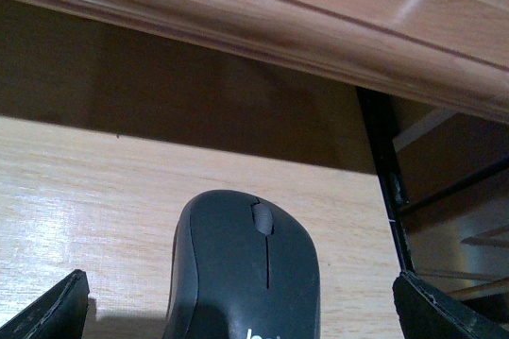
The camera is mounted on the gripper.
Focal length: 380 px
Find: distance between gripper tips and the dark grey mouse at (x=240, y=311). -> 1.5cm
